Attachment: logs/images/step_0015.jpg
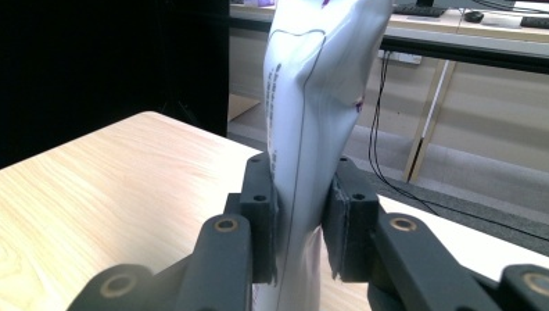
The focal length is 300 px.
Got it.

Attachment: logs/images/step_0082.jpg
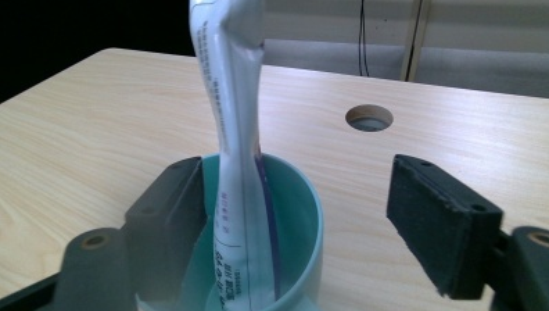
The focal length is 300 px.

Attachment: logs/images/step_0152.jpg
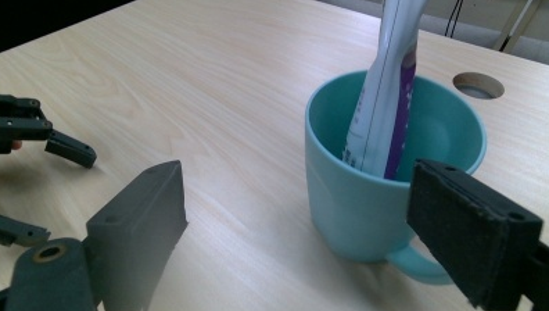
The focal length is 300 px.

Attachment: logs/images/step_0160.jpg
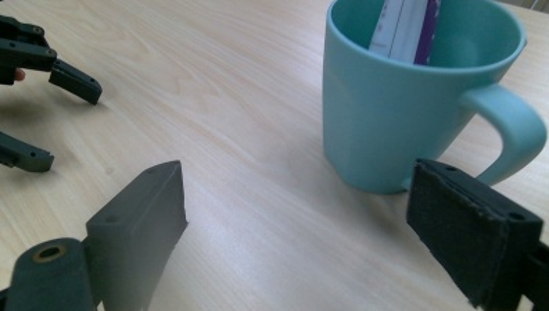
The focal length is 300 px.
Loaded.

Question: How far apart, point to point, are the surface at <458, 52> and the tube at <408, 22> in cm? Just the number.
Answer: 4.5

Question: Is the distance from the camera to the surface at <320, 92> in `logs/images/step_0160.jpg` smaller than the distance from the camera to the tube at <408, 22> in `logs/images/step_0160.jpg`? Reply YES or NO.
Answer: NO

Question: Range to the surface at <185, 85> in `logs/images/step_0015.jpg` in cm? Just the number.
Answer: 148.0

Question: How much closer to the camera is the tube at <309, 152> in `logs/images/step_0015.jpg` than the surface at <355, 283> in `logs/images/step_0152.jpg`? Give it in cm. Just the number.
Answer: 11.7

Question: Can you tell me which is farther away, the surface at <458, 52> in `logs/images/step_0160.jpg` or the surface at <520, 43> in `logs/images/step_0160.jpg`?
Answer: surface at <458, 52> in `logs/images/step_0160.jpg`

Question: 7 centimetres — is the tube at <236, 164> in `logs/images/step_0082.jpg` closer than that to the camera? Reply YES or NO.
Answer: NO

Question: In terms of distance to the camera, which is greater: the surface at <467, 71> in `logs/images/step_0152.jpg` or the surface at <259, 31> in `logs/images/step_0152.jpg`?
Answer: surface at <259, 31> in `logs/images/step_0152.jpg`

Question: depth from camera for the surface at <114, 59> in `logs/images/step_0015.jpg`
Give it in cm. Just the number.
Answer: 113.2

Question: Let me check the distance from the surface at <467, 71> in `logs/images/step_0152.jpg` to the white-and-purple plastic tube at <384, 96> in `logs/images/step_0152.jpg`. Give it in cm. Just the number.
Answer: 26.4

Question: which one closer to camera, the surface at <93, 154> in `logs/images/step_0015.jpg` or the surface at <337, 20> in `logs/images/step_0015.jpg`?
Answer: surface at <337, 20> in `logs/images/step_0015.jpg`

